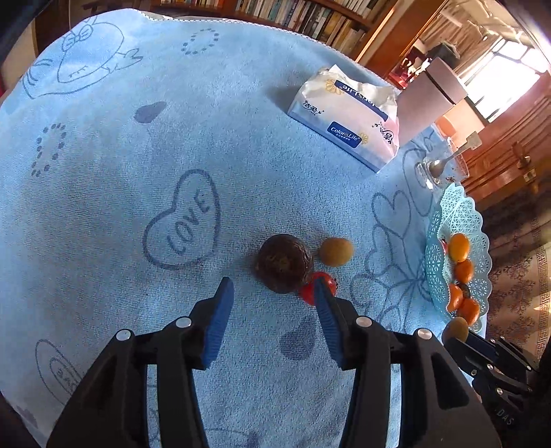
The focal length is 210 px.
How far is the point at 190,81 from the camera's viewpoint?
187 millimetres

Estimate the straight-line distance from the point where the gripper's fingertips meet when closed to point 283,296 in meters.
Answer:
0.031

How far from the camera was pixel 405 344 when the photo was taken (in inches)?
2.55

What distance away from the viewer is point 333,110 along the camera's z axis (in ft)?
0.609

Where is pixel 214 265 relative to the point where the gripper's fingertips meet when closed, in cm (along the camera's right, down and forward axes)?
(-4.2, -0.7, 1.6)

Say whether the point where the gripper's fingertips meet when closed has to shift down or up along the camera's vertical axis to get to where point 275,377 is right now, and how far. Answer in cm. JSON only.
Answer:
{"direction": "down", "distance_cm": 8.0}

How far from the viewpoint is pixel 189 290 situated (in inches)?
5.36

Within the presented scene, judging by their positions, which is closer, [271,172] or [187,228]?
[187,228]

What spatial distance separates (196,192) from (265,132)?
9.1 centimetres

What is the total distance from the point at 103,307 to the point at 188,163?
0.437 ft

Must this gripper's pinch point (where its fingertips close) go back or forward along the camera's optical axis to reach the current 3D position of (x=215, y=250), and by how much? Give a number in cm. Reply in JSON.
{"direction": "forward", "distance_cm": 1.9}

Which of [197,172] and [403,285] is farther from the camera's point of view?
[403,285]

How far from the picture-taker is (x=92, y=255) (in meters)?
0.115

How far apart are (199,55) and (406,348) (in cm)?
35.0

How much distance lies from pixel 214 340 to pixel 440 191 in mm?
386

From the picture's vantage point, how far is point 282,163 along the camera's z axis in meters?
0.188

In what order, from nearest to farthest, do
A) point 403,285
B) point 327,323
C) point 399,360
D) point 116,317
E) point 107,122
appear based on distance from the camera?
1. point 399,360
2. point 327,323
3. point 116,317
4. point 107,122
5. point 403,285

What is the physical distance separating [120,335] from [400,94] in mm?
369

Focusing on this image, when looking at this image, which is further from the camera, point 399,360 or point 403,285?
point 403,285

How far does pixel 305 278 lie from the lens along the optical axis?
0.487ft

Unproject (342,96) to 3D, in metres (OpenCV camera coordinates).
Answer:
(0.072, -0.137, 0.182)

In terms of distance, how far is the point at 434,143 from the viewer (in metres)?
0.321

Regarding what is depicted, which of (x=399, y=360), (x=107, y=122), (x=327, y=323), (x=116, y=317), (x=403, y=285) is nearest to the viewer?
(x=399, y=360)

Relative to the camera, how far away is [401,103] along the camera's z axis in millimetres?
217

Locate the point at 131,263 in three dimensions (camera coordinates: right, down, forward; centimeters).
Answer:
(-10.2, 2.6, 12.6)

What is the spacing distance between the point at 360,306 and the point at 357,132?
173 millimetres

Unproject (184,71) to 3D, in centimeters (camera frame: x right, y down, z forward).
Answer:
(-10.8, -19.0, 18.9)
